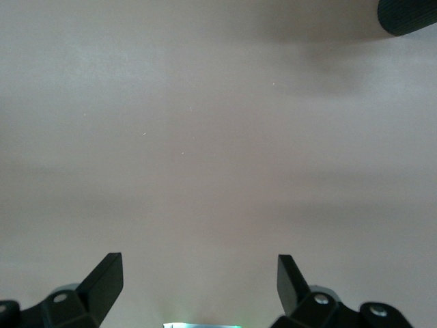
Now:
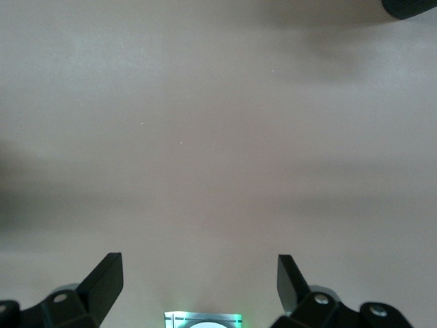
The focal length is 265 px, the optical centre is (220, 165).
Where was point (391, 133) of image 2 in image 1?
[389, 145]
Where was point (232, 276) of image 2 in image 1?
[232, 286]
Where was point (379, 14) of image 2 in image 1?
[376, 30]
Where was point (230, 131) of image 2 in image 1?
[231, 142]
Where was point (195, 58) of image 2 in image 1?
[197, 71]
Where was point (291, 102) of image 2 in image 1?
[291, 114]
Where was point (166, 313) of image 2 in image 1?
[165, 325]
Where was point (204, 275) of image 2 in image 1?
[204, 286]
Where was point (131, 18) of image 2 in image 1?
[135, 32]
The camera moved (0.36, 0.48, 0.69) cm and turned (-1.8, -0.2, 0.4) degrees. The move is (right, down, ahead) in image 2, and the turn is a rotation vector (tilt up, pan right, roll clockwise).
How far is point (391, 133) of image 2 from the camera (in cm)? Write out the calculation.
Match in image 1: (389, 145)
Lens distortion: small
Without the rotation = (389, 145) rotated by (1.8, 0.2, -0.4) degrees = (391, 135)
Parallax in y = 135 - 133 = 2 px, too small to triangulate
Estimated depth ~ 53.7 cm
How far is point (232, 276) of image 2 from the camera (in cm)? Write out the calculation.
Match in image 1: (232, 286)
Lens distortion: small
Without the rotation = (232, 286) rotated by (1.8, 0.2, -0.4) degrees = (234, 276)
Parallax in x = 234 - 232 = 2 px, too small to triangulate
Estimated depth ~ 63.7 cm
